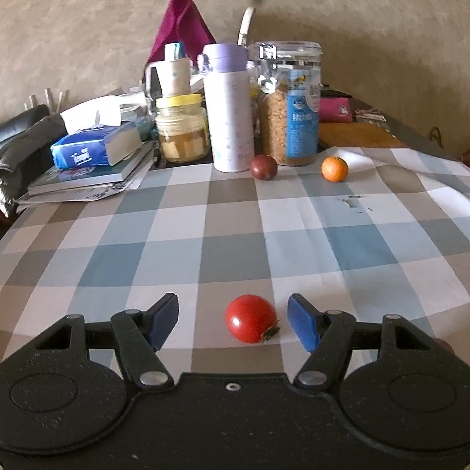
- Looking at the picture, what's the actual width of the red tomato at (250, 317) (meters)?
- About 0.034m
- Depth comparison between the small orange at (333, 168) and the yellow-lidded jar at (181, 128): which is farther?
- The yellow-lidded jar
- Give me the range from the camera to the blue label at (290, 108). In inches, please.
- About 13.3in
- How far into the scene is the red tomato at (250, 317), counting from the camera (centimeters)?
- About 17.0cm
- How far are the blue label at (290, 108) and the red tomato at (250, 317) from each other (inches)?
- About 11.5in
